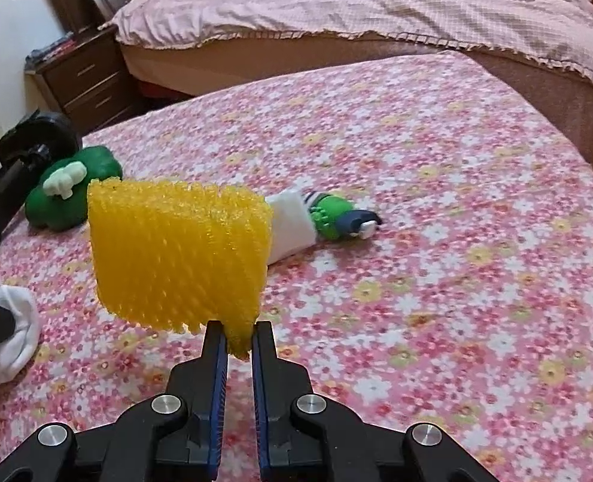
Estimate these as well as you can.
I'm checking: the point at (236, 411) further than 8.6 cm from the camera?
yep
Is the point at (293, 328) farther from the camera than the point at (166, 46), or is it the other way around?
point at (166, 46)
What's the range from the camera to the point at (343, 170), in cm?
23.2
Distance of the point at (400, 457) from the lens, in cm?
6.7
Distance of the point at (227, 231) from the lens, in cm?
10.2
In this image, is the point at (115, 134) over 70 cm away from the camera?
nope
